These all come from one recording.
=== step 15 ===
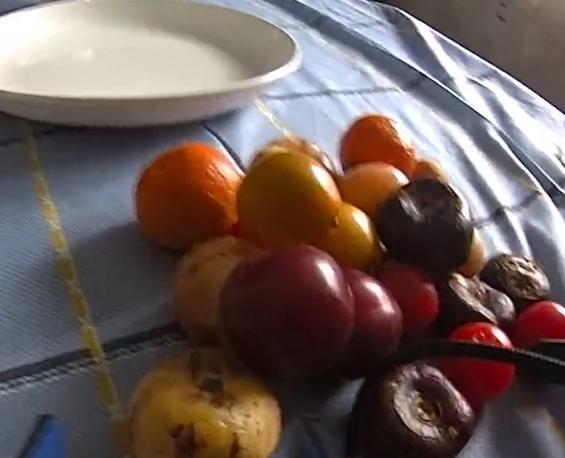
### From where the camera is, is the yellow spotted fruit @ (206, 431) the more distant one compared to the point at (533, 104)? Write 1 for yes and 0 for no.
0

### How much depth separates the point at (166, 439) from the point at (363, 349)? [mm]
48mm

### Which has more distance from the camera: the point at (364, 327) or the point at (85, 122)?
the point at (85, 122)

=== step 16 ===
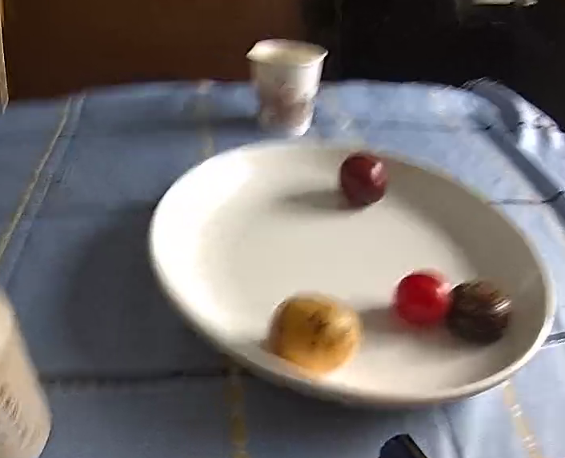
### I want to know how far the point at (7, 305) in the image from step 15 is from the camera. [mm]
173mm

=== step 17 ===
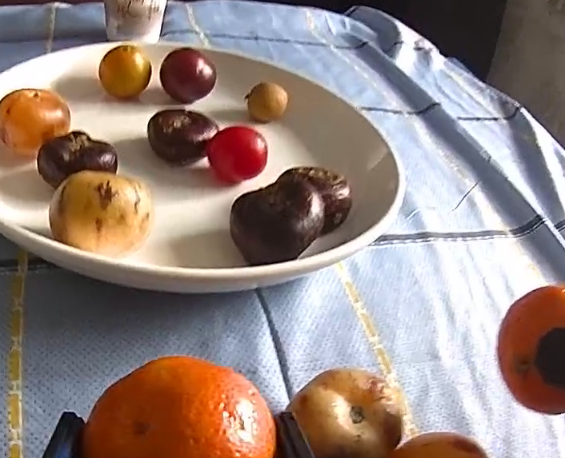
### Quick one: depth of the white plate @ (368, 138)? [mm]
314mm

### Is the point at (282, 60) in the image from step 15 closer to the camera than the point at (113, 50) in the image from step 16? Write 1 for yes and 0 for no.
1

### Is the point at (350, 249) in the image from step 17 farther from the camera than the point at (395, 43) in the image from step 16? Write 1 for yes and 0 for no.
0

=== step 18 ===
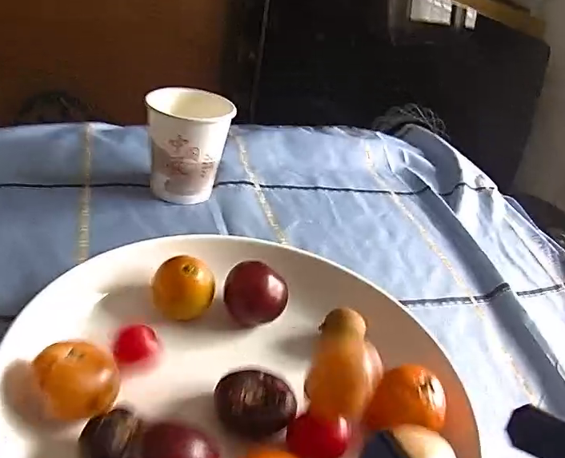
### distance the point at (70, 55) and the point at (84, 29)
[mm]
73mm

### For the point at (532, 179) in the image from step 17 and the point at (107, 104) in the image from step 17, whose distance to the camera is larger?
the point at (532, 179) in the image from step 17

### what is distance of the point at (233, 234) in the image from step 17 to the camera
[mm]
219mm

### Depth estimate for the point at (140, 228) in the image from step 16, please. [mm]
347mm

